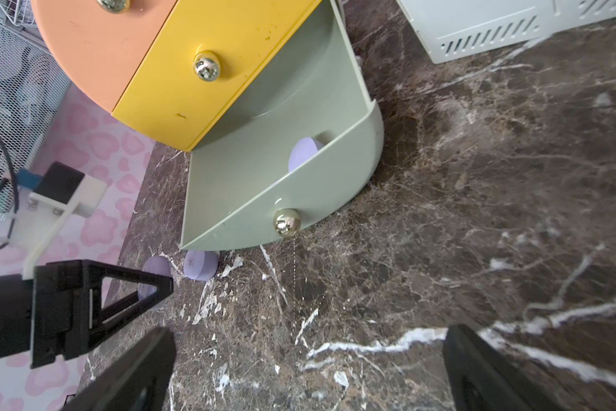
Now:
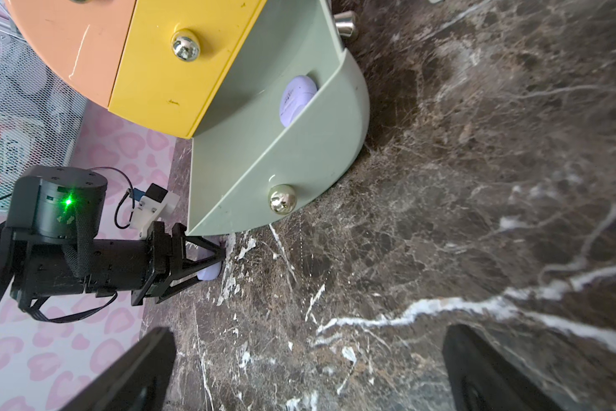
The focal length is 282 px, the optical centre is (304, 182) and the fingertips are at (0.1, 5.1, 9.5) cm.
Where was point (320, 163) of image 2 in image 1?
[328, 193]
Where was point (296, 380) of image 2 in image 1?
[281, 404]
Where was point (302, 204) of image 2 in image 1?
[302, 228]
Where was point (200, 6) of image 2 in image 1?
[227, 33]
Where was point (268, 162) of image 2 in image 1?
[282, 187]
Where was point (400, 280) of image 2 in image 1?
[396, 309]
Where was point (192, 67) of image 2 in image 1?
[208, 86]
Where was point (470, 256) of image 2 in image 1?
[463, 291]
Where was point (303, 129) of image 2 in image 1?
[322, 163]
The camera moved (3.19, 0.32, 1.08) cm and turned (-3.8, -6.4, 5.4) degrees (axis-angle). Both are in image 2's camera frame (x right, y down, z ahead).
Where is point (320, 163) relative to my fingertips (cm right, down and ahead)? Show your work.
Match in image 1: (328, 193)
Lens distortion: small
Without the rotation = (328, 193) rotated by (3.8, 6.4, -5.4) degrees = (360, 170)
Parallax in x = 360 - 320 = 40 px
Pixels from centre = 360 - 304 = 56 px
Depth = (focal length * move right - pixels from centre * move ahead) / parallax = (282 * 3.19 - 56 * 1.08) / 40 = (899.58 - 60.48) / 40 = 839.1 / 40 = 21.0 cm
Right of the camera = (x - centre x) * depth / focal length = (320 - 304) * 21.0 / 282 = 1.2 cm
Down from the camera = (y - centre y) * depth / focal length = (163 - 182) * 21.0 / 282 = -1.4 cm
Offset = (right, down, depth) - fingertips = (1.2, -1.4, 21.0) - (0.1, 5.1, 9.5) = (1.1, -6.5, 11.5) cm
Between the fingers? no
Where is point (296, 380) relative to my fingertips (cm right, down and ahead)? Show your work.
Match in image 1: (281, 404)
Lens distortion: small
Without the rotation = (281, 404) rotated by (3.8, 6.4, -5.4) degrees = (332, 375)
Parallax in x = 332 - 296 = 36 px
Pixels from centre = 332 - 304 = 28 px
Depth = (focal length * move right - pixels from centre * move ahead) / parallax = (282 * 3.19 - 28 * 1.08) / 36 = (899.58 - 30.24) / 36 = 869.34 / 36 = 24.1 cm
Right of the camera: about -0.7 cm
Down from the camera: about 15.7 cm
Offset = (right, down, depth) - fingertips = (-0.7, 15.7, 24.1) - (0.1, 5.1, 9.5) = (-0.8, 10.6, 14.6) cm
Between the fingers? no
